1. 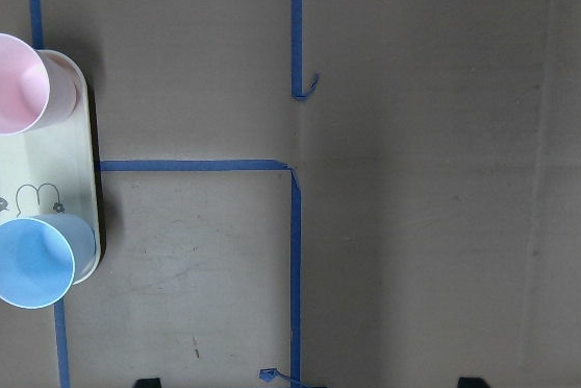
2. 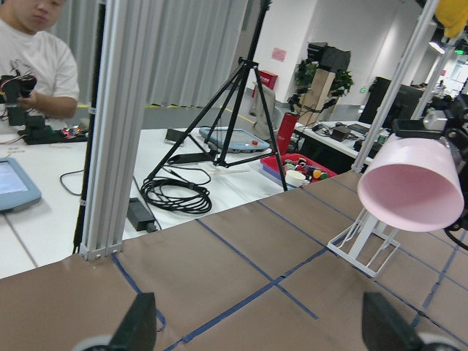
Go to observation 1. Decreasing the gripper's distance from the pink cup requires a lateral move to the left.
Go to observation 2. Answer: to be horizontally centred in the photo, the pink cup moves left.
